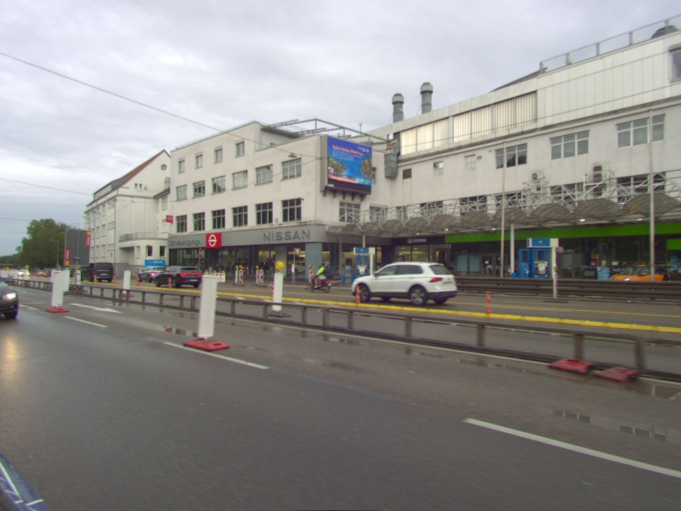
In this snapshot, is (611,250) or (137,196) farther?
(137,196)

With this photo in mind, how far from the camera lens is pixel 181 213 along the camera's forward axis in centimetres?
5549

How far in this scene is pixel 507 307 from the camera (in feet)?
51.3

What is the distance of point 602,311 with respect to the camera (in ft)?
46.5

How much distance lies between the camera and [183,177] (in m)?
55.3

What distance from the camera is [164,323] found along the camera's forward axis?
1068 cm

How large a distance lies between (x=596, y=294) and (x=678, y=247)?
13591mm

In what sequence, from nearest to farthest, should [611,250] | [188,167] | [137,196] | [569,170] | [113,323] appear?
[113,323] < [611,250] < [569,170] < [188,167] < [137,196]

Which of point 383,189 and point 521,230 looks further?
point 383,189

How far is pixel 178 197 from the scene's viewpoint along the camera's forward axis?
58.0m

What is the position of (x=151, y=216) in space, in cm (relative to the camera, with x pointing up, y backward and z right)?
(664, -7437, -3329)

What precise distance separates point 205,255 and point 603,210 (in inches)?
1625

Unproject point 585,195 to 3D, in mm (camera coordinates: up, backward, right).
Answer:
(3753, -27533, 15757)

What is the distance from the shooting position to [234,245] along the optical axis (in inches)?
1866

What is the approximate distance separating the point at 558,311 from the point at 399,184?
33.5 m

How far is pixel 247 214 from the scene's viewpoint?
46.2 m

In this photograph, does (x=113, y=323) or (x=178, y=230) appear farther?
(x=178, y=230)

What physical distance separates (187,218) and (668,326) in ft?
186

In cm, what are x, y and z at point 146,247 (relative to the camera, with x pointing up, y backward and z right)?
(121, -6418, -2944)

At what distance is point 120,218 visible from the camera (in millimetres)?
71354

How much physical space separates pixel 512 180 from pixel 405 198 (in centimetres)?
1184

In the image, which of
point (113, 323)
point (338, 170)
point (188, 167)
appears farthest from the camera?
point (188, 167)

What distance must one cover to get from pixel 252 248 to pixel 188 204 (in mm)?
14345
